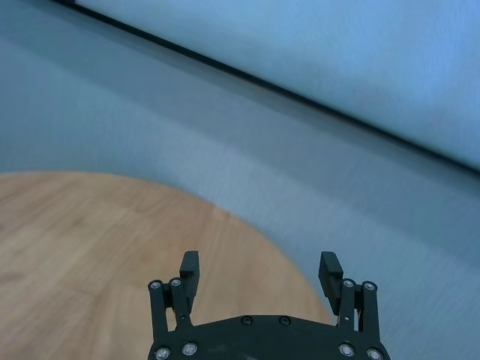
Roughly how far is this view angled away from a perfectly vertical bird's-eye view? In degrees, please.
65 degrees
